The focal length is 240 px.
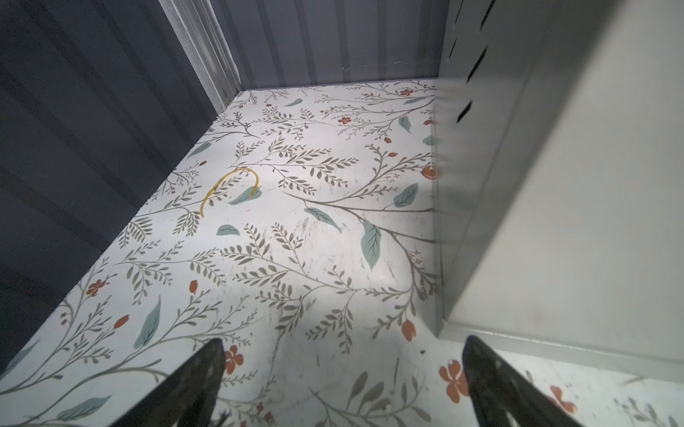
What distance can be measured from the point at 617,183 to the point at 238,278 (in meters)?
0.192

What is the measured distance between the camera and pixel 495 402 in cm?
7.6

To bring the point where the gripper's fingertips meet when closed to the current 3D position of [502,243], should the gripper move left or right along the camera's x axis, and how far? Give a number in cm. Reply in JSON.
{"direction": "right", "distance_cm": 4.7}

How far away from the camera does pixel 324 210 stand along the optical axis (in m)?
0.207

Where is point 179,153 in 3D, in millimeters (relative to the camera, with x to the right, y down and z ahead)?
(-235, -82, 347)

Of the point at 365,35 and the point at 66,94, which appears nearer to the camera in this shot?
the point at 66,94

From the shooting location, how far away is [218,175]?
0.843ft

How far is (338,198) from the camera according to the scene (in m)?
0.214

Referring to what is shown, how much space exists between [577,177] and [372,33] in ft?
1.222

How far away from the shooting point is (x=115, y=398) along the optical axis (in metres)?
0.140

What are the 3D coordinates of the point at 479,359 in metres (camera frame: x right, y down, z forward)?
(0.047, 0.047, 0.083)

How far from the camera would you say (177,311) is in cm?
16.8

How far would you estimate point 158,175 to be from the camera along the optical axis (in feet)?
1.034

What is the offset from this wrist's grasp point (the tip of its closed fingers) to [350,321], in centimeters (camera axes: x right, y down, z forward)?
(0.6, 1.2, 5.5)

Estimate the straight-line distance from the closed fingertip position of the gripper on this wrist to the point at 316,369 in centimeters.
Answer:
5.4

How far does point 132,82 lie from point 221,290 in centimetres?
27.6

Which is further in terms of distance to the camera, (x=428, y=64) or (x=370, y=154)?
(x=428, y=64)

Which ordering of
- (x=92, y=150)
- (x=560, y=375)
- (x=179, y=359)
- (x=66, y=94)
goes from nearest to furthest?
(x=560, y=375)
(x=179, y=359)
(x=66, y=94)
(x=92, y=150)

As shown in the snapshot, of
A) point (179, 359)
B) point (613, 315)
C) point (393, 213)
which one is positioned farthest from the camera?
point (393, 213)

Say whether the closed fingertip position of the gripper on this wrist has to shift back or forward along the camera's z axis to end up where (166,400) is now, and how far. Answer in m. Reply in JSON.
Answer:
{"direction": "back", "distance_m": 0.029}

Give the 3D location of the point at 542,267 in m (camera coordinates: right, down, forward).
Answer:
(0.062, 0.016, 0.074)

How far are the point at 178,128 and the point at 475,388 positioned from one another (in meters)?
0.421

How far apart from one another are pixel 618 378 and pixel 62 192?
1.392 feet

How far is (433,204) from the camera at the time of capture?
19.2 centimetres

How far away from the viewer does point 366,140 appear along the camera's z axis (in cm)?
26.2

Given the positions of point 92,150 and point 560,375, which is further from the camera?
point 92,150

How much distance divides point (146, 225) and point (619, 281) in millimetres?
308
